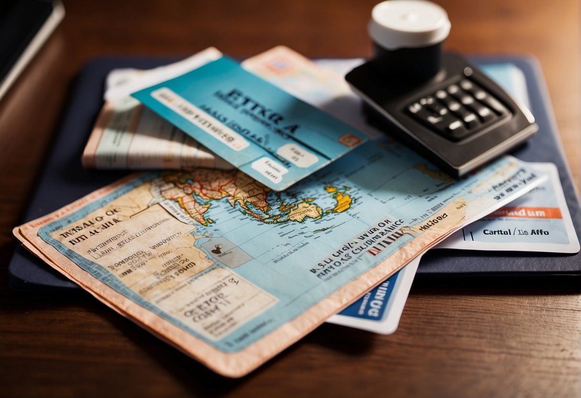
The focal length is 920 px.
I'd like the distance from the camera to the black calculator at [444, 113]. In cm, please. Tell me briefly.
Looks like 57.5 centimetres.
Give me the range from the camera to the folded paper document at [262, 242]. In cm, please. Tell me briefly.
52.7 centimetres, roughly.
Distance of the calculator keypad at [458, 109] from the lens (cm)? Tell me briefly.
About 57.7 centimetres from the camera.
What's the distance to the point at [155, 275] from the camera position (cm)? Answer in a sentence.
That's 51.0 centimetres.
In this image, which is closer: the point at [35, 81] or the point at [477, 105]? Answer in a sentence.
It's the point at [477, 105].
